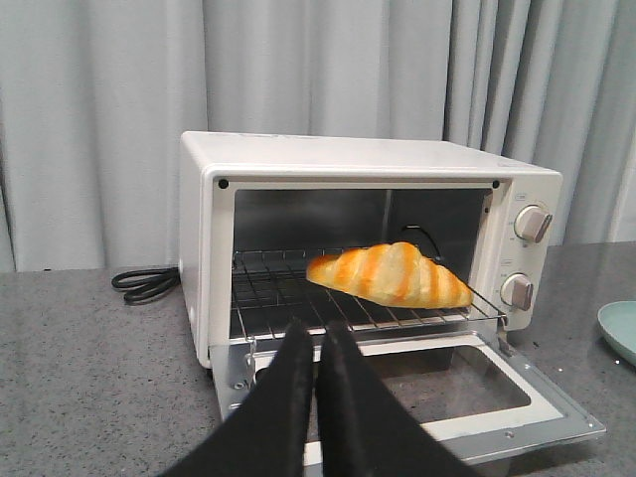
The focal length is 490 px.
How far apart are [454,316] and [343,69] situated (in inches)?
15.28

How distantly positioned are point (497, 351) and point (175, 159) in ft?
1.474

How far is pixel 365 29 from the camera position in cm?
68.2

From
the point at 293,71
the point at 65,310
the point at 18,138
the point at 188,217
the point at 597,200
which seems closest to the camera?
the point at 188,217

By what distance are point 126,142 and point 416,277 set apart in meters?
0.430

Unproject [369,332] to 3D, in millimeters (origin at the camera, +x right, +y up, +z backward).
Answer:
(49, -110, -473)

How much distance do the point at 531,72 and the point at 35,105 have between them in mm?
737

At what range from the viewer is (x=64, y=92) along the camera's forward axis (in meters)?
0.592

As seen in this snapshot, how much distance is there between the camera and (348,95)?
71.2 centimetres

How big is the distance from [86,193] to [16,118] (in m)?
0.116

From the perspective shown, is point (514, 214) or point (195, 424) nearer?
point (195, 424)

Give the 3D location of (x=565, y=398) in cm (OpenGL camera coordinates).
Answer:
(20.6, -15.0, -41.2)

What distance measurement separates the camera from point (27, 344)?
1.585ft

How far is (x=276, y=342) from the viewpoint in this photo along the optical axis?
0.436 m

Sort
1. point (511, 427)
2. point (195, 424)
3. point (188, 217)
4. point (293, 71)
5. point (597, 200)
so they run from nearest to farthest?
point (511, 427)
point (195, 424)
point (188, 217)
point (293, 71)
point (597, 200)

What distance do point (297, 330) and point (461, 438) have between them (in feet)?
0.975

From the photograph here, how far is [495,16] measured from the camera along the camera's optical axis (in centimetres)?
77.0

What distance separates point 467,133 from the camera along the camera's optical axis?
0.819 meters

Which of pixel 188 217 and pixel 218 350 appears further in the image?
pixel 188 217

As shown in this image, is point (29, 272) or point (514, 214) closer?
point (514, 214)

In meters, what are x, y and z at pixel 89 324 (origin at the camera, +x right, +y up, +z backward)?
(-0.243, -0.112, -0.526)

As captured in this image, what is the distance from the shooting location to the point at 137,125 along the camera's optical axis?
0.649 m

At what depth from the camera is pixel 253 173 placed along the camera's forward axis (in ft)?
1.256
